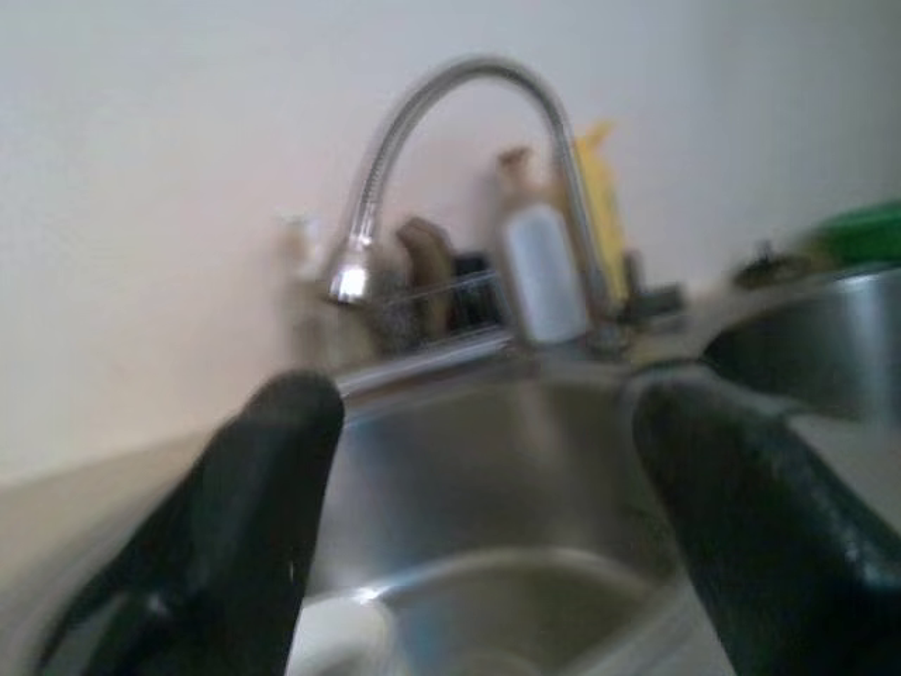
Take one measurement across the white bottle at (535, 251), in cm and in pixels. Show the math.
Physical size: about 18.9 cm
Endpoints: (511, 151), (558, 341)
Size in the image = sqrt((558 - 511)^2 + (341 - 151)^2) = 196 px
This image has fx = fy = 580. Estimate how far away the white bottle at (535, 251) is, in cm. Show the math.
Depth = focal length * physical size / size in the image = 580 * 18.9 / 196 = 55.9 cm
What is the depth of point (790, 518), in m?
0.06
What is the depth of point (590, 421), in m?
0.45
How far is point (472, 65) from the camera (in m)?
0.43
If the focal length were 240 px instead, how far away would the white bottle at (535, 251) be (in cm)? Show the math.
Depth = focal length * physical size / size in the image = 240 * 18.9 / 196 = 23.1 cm
